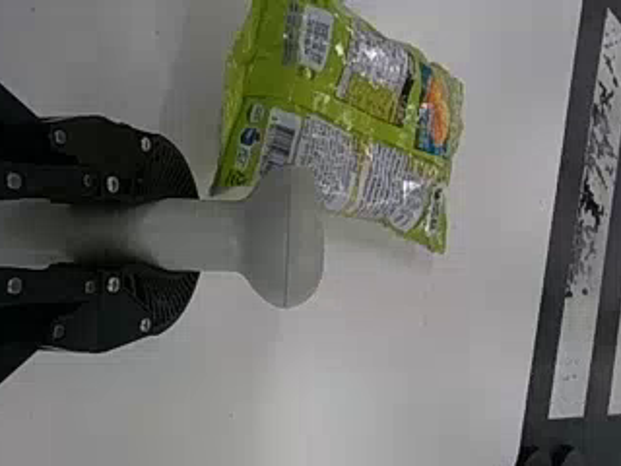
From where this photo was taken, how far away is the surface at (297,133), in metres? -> 0.270 metres
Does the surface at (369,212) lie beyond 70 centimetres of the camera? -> no
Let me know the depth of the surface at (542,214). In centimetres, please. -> 52.8 centimetres
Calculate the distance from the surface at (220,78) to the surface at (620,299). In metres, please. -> 2.982 metres
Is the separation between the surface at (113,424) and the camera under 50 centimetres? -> yes
